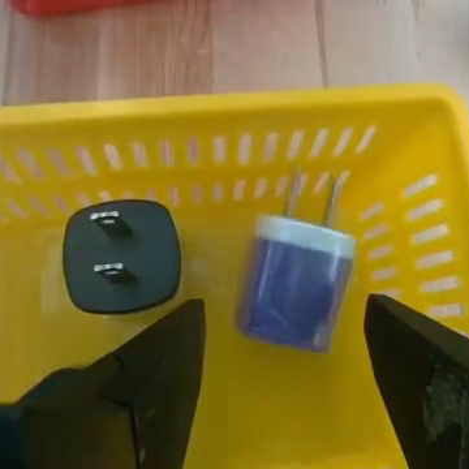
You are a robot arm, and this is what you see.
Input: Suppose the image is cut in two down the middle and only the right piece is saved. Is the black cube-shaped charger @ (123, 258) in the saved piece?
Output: No
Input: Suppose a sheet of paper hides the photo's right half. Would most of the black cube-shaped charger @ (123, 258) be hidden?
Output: No
